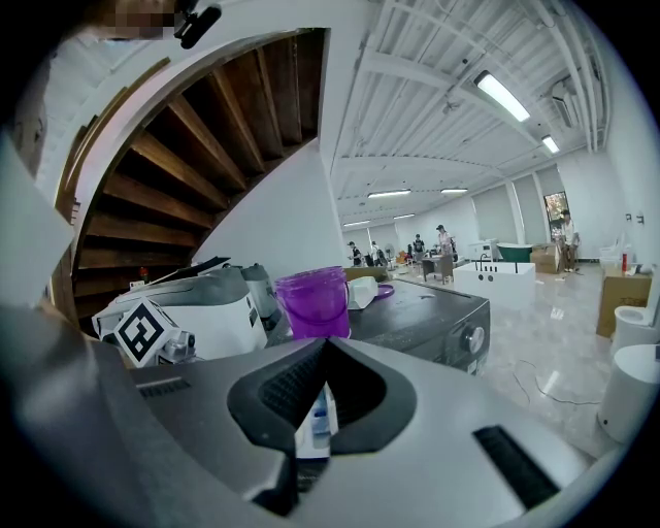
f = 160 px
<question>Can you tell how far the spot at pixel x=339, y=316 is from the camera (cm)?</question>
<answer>31.7 centimetres</answer>
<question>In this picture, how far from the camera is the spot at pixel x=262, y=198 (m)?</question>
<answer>1.532 metres</answer>
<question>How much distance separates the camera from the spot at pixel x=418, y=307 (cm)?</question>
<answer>40.1 centimetres</answer>
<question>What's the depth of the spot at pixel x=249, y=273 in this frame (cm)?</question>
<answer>109.8 centimetres</answer>
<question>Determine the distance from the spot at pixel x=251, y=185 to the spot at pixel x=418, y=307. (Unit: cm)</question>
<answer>182.7 centimetres</answer>
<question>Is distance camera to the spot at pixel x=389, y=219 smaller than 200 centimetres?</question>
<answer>no</answer>
